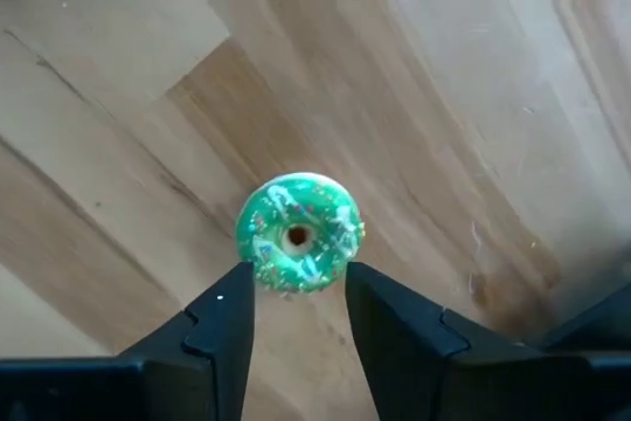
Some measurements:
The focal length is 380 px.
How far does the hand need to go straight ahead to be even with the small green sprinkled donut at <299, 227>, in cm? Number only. 3.5
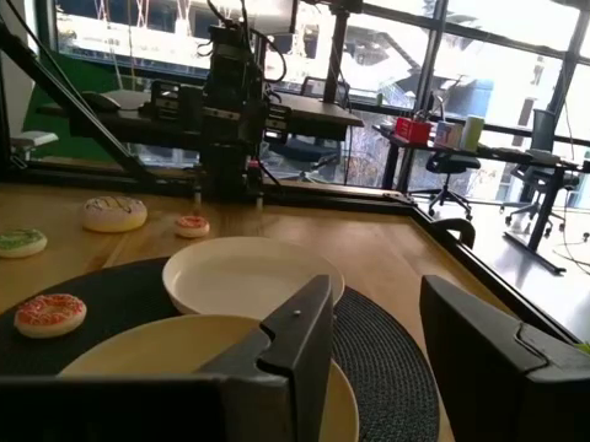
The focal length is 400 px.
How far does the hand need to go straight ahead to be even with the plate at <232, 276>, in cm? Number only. 32.1
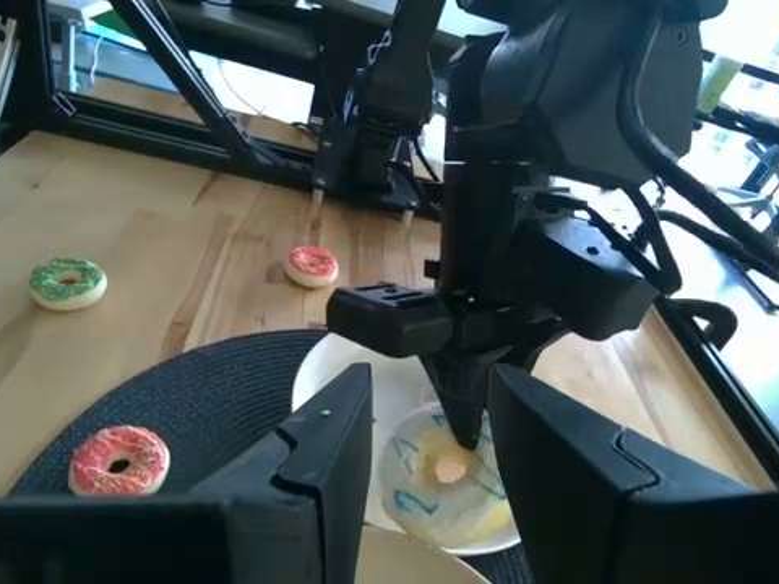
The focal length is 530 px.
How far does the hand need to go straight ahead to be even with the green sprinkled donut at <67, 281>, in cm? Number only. 26.8
